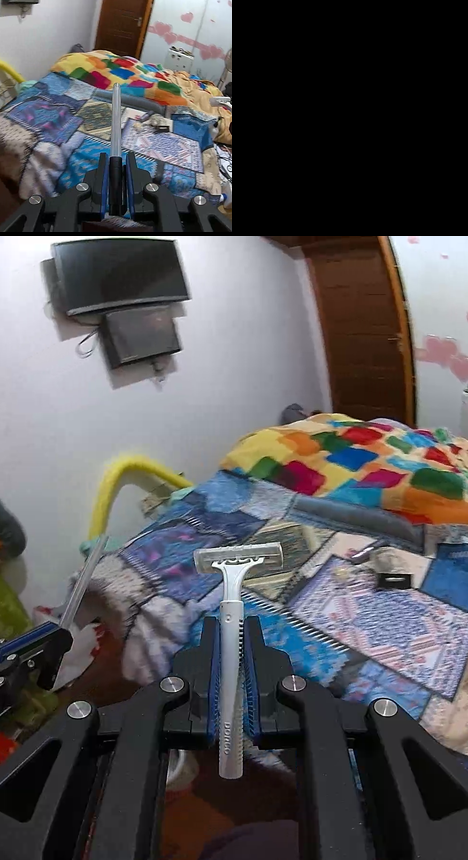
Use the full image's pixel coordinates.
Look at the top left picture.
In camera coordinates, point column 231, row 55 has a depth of 57.0in.
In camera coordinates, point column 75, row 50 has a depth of 83.0in.
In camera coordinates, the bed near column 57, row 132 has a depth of 19.3in.
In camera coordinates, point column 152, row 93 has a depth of 30.3in.
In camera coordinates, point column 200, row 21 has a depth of 68.6in.
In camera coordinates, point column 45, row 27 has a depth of 53.5in.
